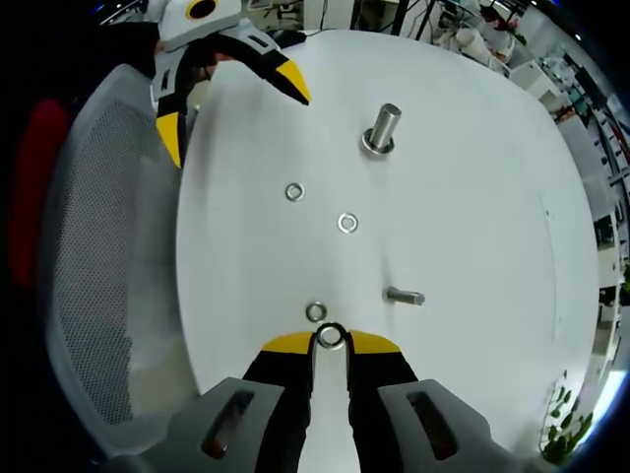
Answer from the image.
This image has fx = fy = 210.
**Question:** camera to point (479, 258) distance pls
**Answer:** About 0.195 metres from the camera.

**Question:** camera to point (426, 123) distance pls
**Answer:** About 0.230 metres from the camera.

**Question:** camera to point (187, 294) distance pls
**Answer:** About 0.183 metres from the camera.

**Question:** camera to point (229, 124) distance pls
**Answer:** About 0.222 metres from the camera.

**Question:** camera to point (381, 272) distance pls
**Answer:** About 0.191 metres from the camera.

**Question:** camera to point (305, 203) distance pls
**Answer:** About 0.202 metres from the camera.

